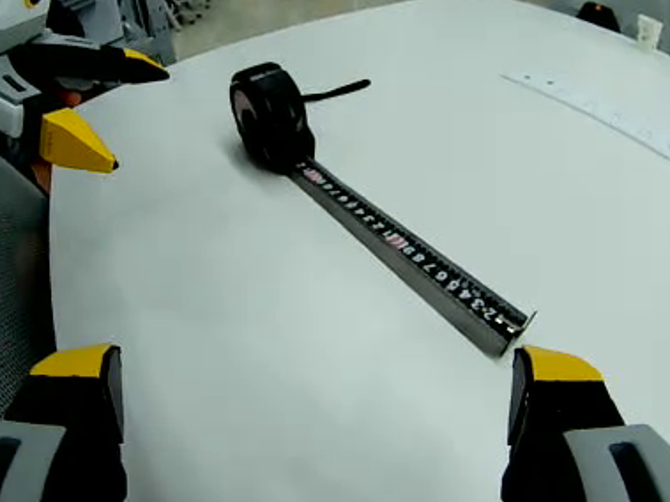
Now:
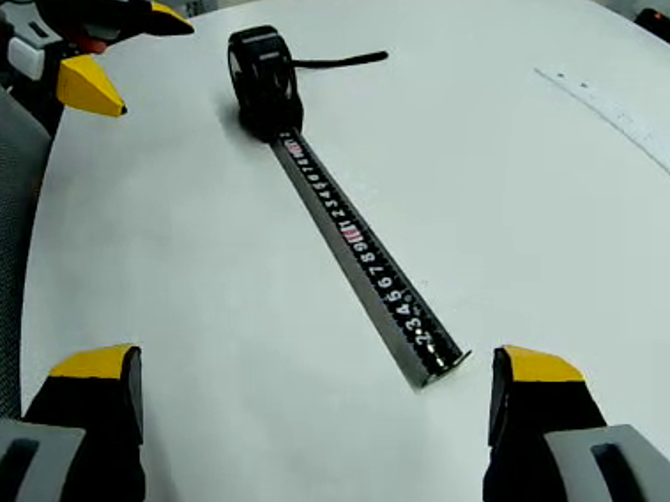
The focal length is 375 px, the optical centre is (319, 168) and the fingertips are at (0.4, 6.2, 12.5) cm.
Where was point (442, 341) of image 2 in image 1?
[506, 312]
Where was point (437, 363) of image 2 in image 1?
[507, 330]
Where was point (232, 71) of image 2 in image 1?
[237, 110]
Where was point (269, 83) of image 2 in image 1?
[284, 116]
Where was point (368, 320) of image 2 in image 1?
[433, 313]
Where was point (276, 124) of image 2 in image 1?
[293, 156]
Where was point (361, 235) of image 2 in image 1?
[406, 241]
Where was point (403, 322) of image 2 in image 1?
[469, 304]
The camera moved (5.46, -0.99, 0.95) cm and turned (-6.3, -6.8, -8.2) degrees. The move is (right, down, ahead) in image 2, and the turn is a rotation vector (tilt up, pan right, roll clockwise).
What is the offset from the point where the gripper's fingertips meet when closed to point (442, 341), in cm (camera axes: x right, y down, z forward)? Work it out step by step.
In image 1: (506, 312)
Lens distortion: too large to triangulate
Depth ≈ 16.9 cm
Right of the camera ≈ 6.2 cm
Down from the camera ≈ 8.8 cm
Offset = (right, down, depth) − fingertips = (6.2, 8.8, 16.9) − (0.4, 6.2, 12.5) = (5.8, 2.6, 4.4) cm
Would closing now pinch that exact spot? no
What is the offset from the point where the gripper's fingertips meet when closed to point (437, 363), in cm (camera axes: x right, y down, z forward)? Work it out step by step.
In image 1: (507, 330)
Lens distortion: too large to triangulate
Depth ≈ 16.0 cm
Right of the camera ≈ 5.8 cm
Down from the camera ≈ 9.6 cm
Offset = (right, down, depth) − fingertips = (5.8, 9.6, 16.0) − (0.4, 6.2, 12.5) = (5.4, 3.4, 3.5) cm
Would closing now pinch that exact spot? no
